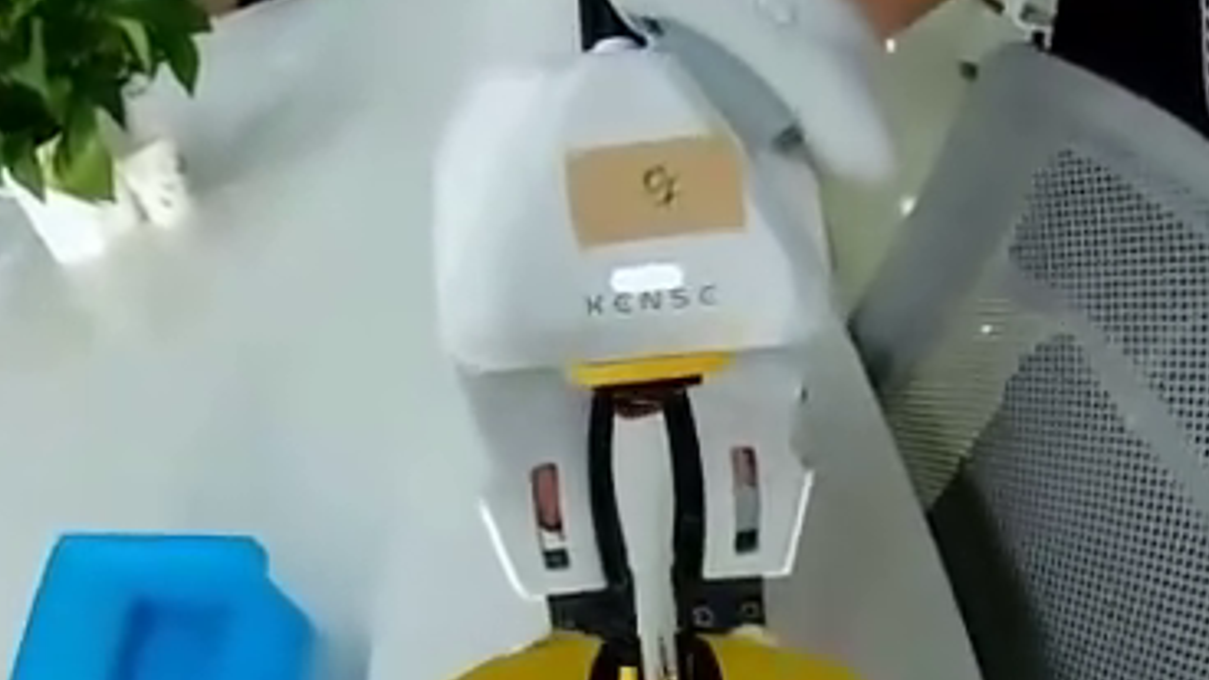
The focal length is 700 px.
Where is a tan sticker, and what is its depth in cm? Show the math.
Location: (671, 185)
Edges: (571, 199), (740, 179)
Size in pixels = sqrt((740 - 571)^2 + (199 - 179)^2) = 170 px
Physical size ≈ 2.9 cm
Depth = focal length * physical size / size in pixels = 700 * 2.9 / 170 = 11.9 cm
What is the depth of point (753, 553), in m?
0.166
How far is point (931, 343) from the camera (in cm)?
30.8
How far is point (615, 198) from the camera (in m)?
0.116
